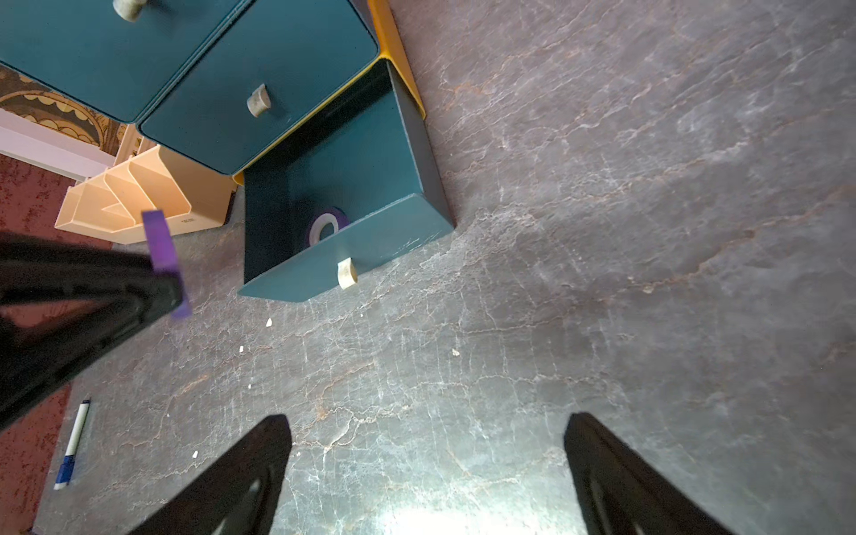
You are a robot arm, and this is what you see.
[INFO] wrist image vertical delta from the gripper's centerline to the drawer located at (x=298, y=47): Up 12 cm.
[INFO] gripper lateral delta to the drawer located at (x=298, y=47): Left 9 cm.
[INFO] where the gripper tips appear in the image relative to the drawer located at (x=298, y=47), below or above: Below.
